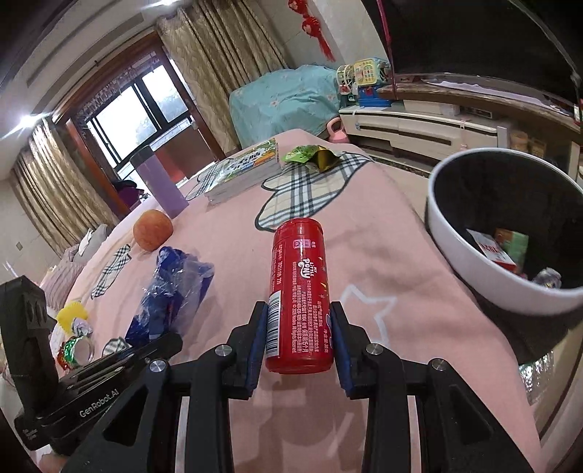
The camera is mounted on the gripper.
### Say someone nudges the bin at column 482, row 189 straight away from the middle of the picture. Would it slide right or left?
Right

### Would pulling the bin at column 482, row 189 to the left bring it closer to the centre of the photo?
Yes

